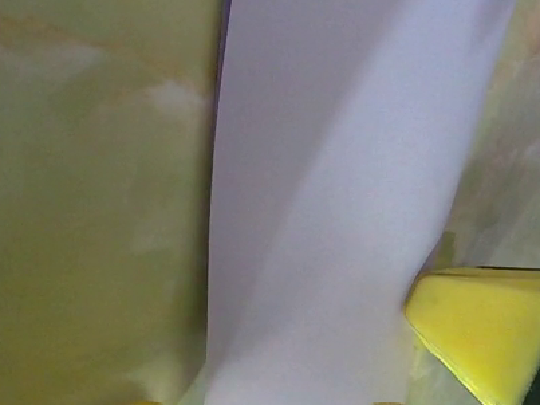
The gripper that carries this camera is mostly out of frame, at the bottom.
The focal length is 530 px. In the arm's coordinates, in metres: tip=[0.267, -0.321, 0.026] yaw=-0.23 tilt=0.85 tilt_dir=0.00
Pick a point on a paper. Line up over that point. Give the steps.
Paper: at (370, 16)
Going straight down, the gripper lands at: (215, 366)
Error right in the image ≈ 0.043 m
Error up in the image ≈ 0.066 m
Image right, in the arm's axes = (cos(yaw), sin(yaw)) = (cos(-0.23), sin(-0.23)) = (0.974, -0.228)
Image up, in the arm's axes = (-sin(yaw), cos(yaw)) = (0.228, 0.974)
Move = error right × image right + error up × image up = 0.043 × (0.974, -0.228) + 0.066 × (0.228, 0.974) = (0.057, 0.054) m
Goal = tip + move = (0.267, -0.321) + (0.057, 0.054) = (0.324, -0.267) m
Length of the move = √(0.057² + 0.054²) = 0.079 m
Lined up already (within 0.02 m)? 0.079 ≥ 0.02, so no
